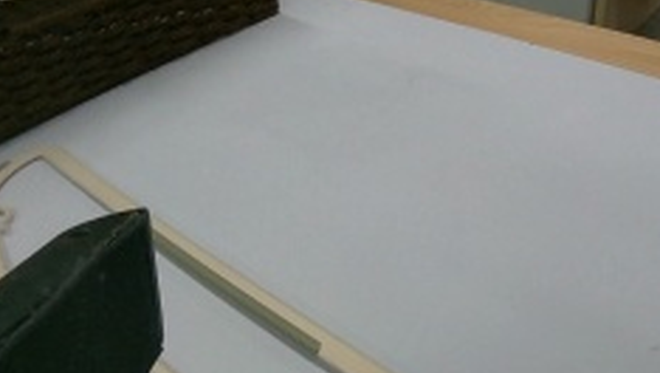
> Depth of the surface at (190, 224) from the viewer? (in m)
Around 0.362 meters.
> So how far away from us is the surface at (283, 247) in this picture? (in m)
Around 0.337 meters.
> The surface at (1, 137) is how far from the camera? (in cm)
Roughly 45.1 centimeters from the viewpoint.
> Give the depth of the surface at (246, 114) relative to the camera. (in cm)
Roughly 44.8 centimeters from the viewpoint.
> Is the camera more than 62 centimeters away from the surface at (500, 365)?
no
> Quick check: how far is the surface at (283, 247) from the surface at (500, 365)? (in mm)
I get 134 millimeters.
